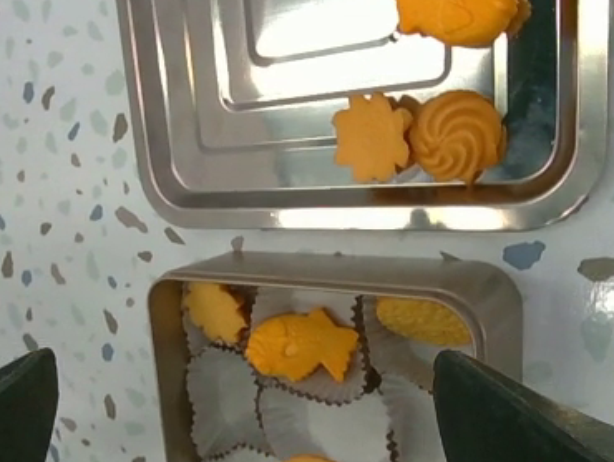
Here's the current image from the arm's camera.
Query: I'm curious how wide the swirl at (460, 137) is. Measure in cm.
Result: 3.8
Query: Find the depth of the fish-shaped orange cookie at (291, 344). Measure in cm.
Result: 34.7
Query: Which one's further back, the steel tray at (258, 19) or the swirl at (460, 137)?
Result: steel tray
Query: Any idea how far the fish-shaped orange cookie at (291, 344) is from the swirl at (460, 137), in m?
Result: 0.135
